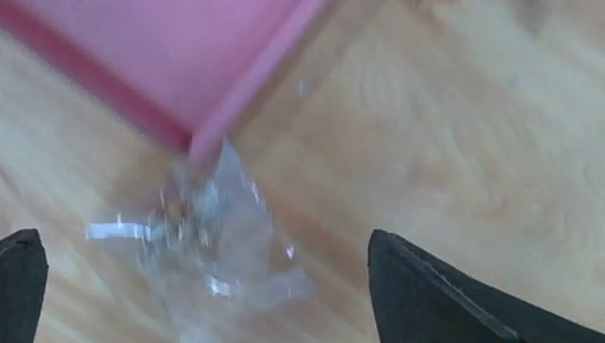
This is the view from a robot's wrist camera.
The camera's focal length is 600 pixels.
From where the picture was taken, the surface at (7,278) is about 11.5 cm away.
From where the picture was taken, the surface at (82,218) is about 17.7 cm away.
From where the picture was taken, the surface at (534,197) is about 19.8 cm away.
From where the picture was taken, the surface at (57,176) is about 17.4 cm away.
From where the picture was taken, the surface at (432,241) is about 19.6 cm away.
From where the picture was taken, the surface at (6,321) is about 11.3 cm away.
